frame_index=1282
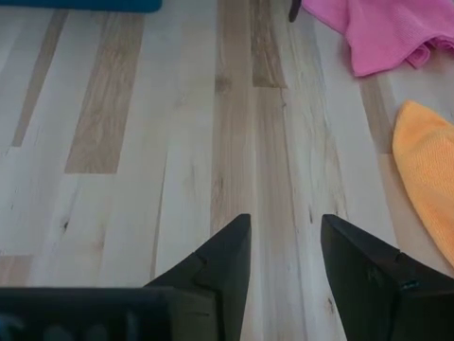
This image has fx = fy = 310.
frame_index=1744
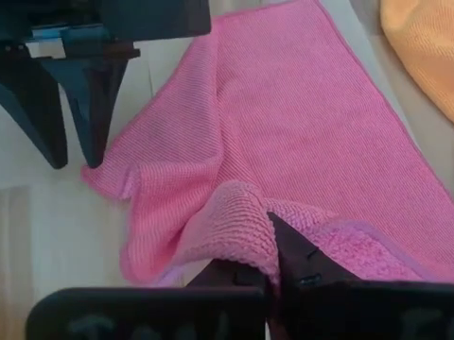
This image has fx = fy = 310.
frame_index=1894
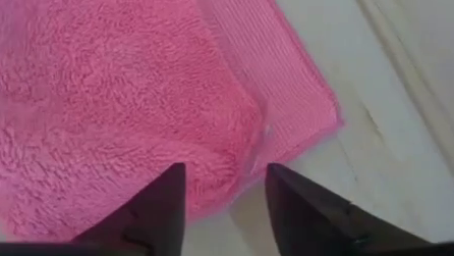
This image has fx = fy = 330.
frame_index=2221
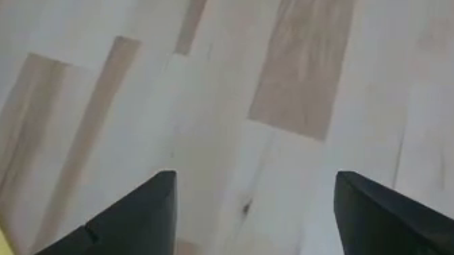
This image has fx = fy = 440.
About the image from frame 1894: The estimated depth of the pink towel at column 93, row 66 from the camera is 15.6cm.
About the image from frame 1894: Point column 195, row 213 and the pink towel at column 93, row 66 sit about 8.7cm from each other.
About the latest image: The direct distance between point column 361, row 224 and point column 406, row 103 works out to 19.2cm.
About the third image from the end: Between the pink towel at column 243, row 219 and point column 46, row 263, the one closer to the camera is the pink towel at column 243, row 219.
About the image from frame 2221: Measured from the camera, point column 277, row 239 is 23.4cm away.
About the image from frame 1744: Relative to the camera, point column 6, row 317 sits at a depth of 18.5cm.
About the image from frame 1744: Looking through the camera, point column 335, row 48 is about 29.9cm away.
